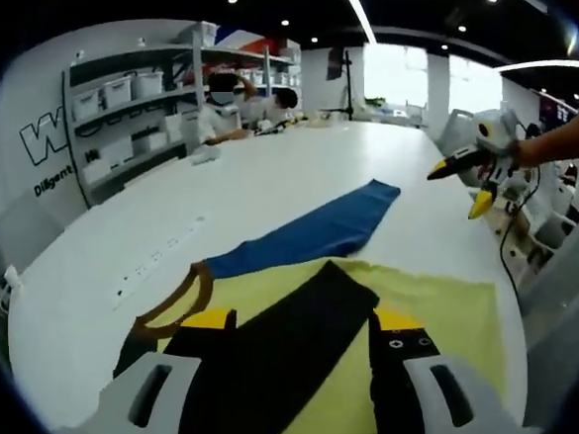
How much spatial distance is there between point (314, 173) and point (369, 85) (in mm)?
5280

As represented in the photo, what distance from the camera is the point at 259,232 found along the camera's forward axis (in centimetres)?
35.7

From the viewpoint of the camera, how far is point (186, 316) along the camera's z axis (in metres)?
0.21

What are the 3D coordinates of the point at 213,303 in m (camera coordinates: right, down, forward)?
(-0.095, 0.106, 0.232)

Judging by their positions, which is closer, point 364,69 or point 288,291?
point 288,291

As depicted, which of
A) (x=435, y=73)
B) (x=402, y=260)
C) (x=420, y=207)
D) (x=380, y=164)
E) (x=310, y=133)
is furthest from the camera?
(x=435, y=73)

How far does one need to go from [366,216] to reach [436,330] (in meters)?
0.24

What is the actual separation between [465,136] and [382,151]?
645 millimetres

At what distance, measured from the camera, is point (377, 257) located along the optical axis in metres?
0.28

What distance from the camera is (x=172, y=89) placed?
213.2 cm

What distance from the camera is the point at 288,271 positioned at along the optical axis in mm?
273

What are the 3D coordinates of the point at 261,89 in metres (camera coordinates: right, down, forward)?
(-0.504, -2.226, 3.172)

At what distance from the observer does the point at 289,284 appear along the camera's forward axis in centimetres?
25.5

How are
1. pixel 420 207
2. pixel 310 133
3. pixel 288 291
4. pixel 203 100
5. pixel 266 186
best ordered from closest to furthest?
1. pixel 288 291
2. pixel 420 207
3. pixel 266 186
4. pixel 310 133
5. pixel 203 100

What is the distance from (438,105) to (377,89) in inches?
65.90

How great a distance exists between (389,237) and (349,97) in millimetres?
1973

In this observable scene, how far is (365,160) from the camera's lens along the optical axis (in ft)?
2.16

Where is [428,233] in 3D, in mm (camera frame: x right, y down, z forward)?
(244, 29, 313)

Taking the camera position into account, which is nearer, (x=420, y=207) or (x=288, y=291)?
(x=288, y=291)

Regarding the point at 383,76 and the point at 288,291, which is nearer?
the point at 288,291

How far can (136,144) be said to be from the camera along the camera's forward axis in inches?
70.44

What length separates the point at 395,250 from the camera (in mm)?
289

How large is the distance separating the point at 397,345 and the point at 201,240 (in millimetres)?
348
